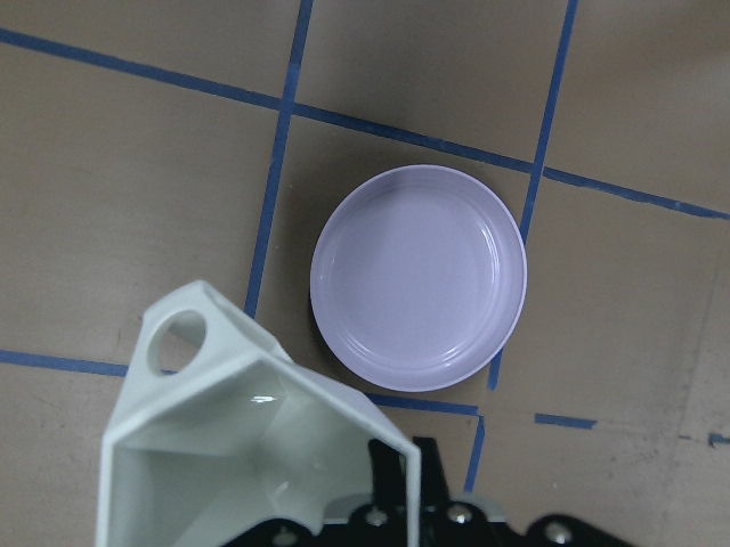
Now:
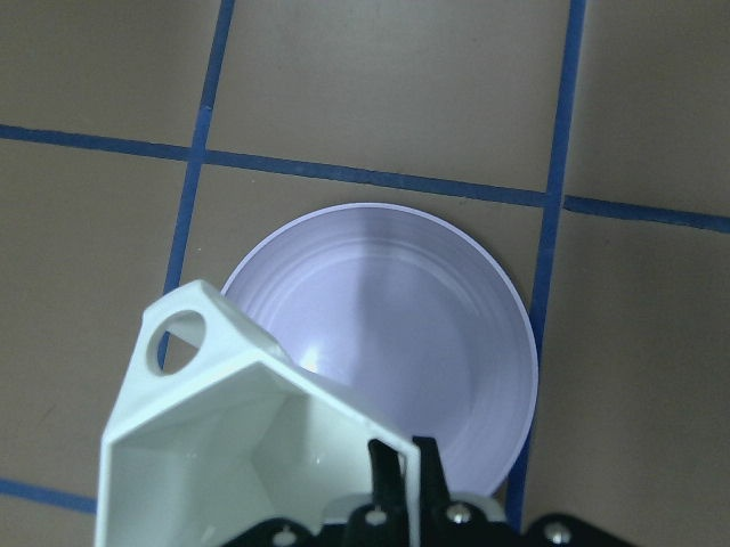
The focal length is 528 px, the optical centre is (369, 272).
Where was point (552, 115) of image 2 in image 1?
[543, 109]
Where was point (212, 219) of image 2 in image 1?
[300, 162]
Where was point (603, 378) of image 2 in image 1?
[552, 285]
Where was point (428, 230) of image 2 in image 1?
[468, 187]
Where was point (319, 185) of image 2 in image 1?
[385, 142]
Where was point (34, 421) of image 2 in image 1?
hidden
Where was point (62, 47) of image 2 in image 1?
out of view
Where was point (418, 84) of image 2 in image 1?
[459, 72]
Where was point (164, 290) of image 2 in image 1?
[261, 217]
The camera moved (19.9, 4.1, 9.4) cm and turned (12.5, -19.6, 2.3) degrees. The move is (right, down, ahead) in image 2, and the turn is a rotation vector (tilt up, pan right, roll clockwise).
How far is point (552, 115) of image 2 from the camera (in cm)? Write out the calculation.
In image 1: (543, 109)
Lens distortion: small
With the camera's turn undone = (543, 109) rotated by (-12.5, 19.6, -2.3) degrees = (758, 199)
Parallax in x = 758 - 552 = 206 px
Pixels from centre = 758 - 369 = 389 px
Depth = (focal length * move right - pixels from centre * move ahead) / parallax = (528 * 19.9 - 389 * 9.4) / 206 = (10507.2 - 3656.6) / 206 = 6850.6 / 206 = 33.3 cm
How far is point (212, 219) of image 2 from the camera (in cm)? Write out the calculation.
In image 1: (300, 162)
Lens distortion: small
With the camera's turn undone = (300, 162) rotated by (-12.5, 19.6, -2.3) degrees = (481, 278)
Parallax in x = 481 - 212 = 269 px
Pixels from centre = 481 - 369 = 112 px
Depth = (focal length * move right - pixels from centre * move ahead) / parallax = (528 * 19.9 - 112 * 9.4) / 269 = (10507.2 - 1052.8) / 269 = 9454.4 / 269 = 35.1 cm
